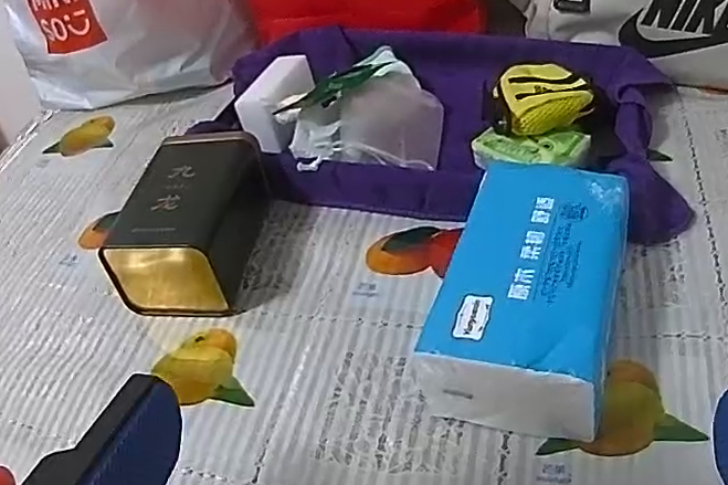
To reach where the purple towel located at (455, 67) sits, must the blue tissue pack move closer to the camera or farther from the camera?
farther
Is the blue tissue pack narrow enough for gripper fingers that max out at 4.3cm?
no
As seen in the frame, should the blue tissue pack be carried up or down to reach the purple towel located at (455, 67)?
up
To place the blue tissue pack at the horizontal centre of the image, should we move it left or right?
left
